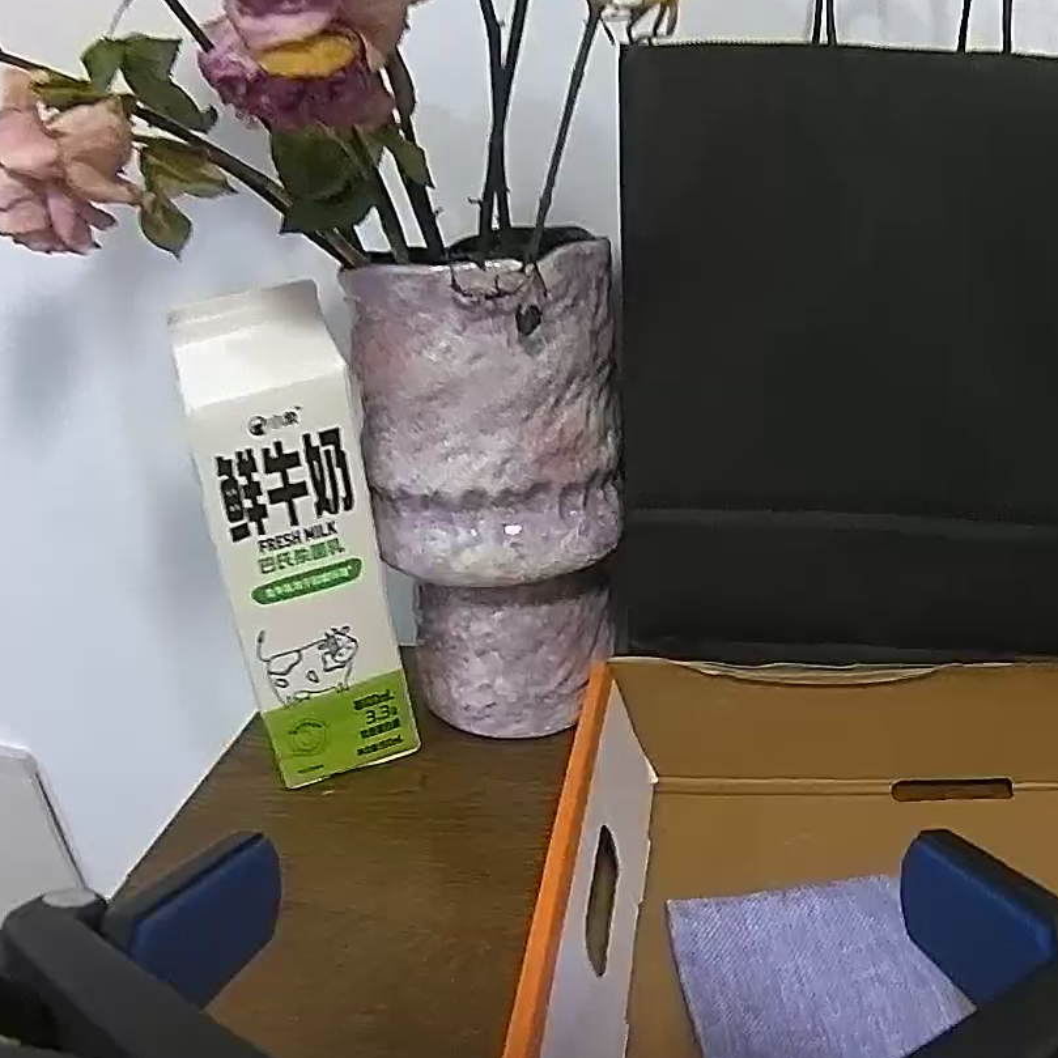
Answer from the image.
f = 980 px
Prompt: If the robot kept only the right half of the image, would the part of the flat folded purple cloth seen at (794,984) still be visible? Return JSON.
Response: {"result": "yes"}

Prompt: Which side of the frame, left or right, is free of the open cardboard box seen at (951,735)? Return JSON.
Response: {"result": "left"}

